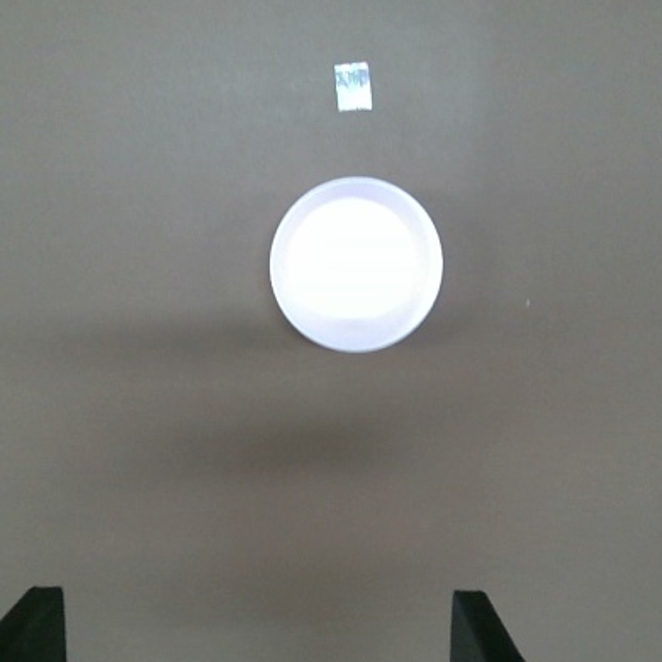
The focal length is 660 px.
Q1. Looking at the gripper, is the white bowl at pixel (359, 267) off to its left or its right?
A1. From the hand's current position, the white bowl at pixel (359, 267) is to the right.

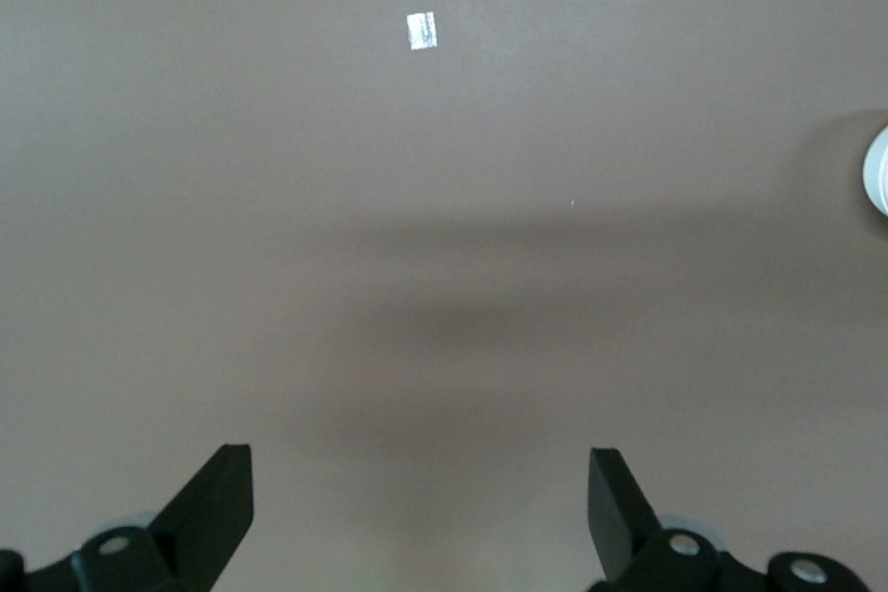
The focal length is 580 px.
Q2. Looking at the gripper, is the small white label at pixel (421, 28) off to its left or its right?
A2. From the hand's current position, the small white label at pixel (421, 28) is to the left.

